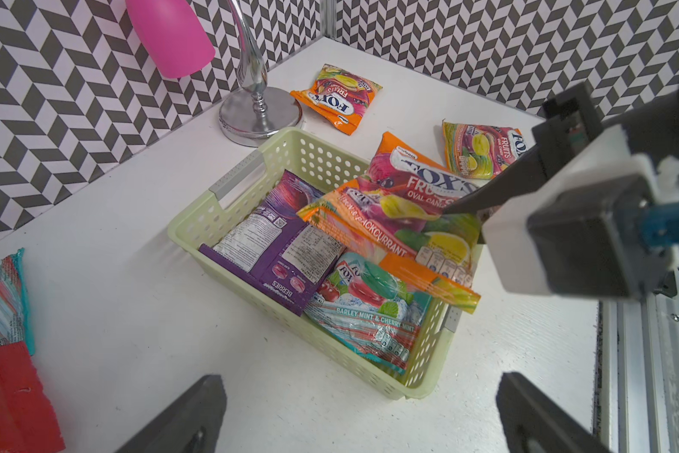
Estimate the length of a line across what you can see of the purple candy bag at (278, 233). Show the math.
True size ~ 12.3 cm
Endpoints: (250, 214), (330, 269)
Size in pixels = sqrt((330 - 250)**2 + (269 - 214)**2) = 97 px
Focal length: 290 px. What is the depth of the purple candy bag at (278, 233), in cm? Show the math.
Depth = focal length * true size / size in pixels = 290 * 12.3 / 97 = 36.8 cm
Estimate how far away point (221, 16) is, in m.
0.531
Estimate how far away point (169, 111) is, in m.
0.516
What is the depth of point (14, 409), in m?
0.236
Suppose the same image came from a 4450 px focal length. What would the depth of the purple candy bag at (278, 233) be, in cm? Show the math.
Depth = focal length * true size / size in pixels = 4450 * 12.3 / 97 = 564.3 cm
